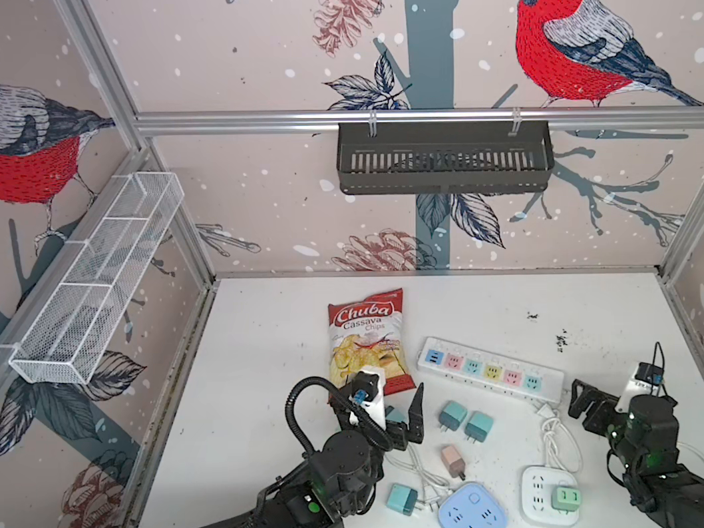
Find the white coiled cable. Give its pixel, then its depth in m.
(432, 486), 0.858 m
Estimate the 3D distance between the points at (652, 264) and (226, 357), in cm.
108.7
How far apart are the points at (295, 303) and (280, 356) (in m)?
0.153
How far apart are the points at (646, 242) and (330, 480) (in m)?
1.017
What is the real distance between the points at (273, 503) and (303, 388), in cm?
15.5
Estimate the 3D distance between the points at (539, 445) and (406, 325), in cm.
39.4
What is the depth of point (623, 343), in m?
1.097
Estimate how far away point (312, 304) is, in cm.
117.2
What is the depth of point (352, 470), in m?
0.568
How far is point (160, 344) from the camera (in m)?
1.167
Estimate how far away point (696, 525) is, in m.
0.583
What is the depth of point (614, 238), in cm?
120.8
